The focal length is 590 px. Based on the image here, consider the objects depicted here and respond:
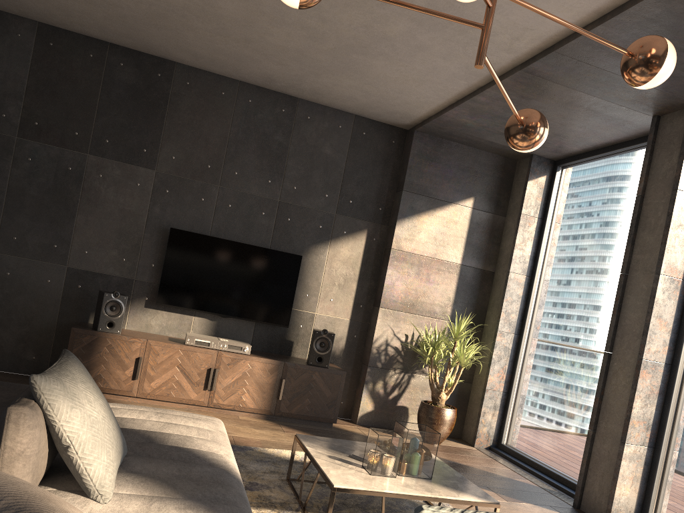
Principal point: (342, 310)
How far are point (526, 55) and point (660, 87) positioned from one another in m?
0.92

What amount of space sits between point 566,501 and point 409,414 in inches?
74.0

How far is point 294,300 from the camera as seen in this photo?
5878 millimetres

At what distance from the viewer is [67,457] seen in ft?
6.56

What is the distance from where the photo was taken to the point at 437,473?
3.43 metres

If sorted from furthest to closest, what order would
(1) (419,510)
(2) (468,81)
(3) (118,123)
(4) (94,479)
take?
1. (3) (118,123)
2. (2) (468,81)
3. (4) (94,479)
4. (1) (419,510)

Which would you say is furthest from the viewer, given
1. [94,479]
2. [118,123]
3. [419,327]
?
[419,327]

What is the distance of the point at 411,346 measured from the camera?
582cm

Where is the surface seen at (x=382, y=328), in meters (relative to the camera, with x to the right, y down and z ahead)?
(0.41, 0.19, 5.95)

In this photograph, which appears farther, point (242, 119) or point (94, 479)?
point (242, 119)

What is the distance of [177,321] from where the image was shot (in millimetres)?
5583

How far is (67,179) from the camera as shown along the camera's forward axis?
17.2 feet

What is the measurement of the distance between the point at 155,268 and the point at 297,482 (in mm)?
2735

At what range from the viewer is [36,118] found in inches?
202

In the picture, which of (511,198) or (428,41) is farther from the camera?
(511,198)

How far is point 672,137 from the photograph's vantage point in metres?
4.24

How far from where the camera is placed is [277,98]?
5.69m

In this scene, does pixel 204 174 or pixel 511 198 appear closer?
pixel 204 174

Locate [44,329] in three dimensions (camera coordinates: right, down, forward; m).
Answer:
(-2.66, 0.17, 5.27)

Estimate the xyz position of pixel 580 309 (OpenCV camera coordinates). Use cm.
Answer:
(213, -1, 525)

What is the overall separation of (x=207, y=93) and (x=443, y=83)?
7.30 feet

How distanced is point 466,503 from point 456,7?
2.86 meters

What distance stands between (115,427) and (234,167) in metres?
3.82
